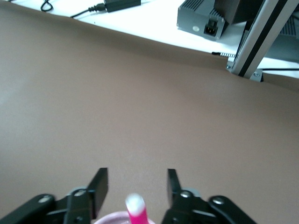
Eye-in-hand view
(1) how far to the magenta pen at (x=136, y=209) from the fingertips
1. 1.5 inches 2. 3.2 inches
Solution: 1.
